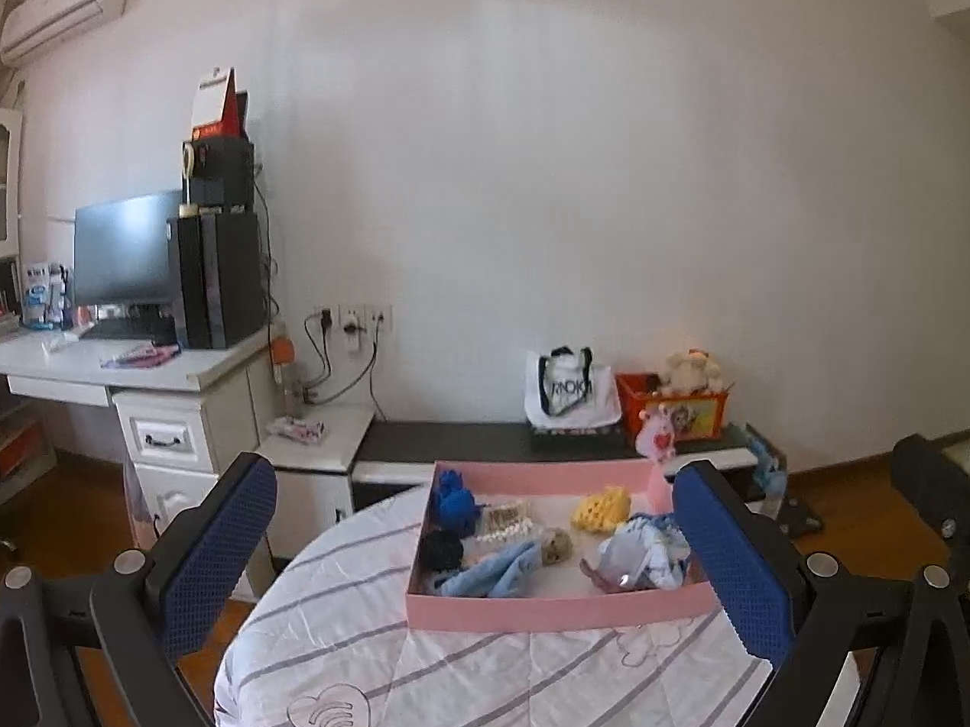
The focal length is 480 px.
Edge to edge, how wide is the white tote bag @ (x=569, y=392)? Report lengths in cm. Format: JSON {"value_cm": 28.5}
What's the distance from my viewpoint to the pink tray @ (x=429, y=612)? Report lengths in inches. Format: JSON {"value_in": 14.5}
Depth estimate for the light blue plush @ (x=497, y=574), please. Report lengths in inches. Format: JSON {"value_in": 15.4}
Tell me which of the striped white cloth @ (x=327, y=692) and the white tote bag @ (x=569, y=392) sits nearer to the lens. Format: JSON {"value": "striped white cloth"}
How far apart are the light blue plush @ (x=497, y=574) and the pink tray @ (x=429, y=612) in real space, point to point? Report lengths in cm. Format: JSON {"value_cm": 7.2}
